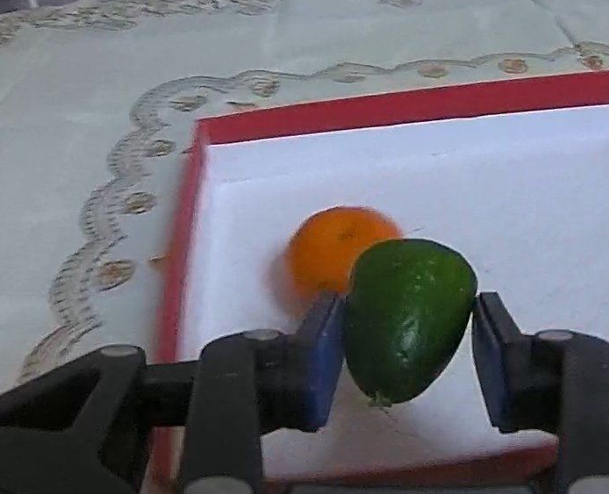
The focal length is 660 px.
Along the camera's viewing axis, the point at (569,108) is 296 millimetres out.
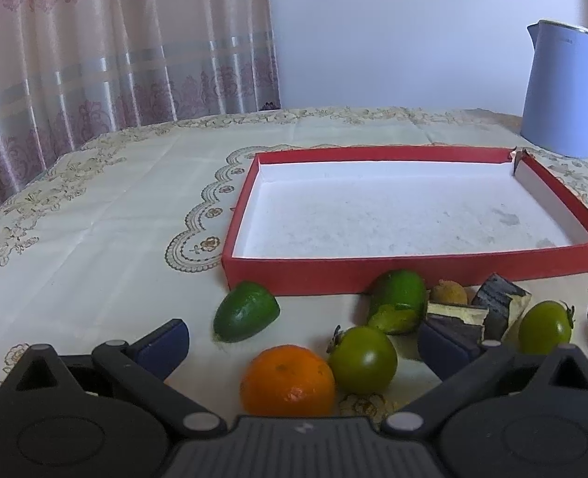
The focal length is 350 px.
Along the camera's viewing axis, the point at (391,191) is 337 millimetres out.
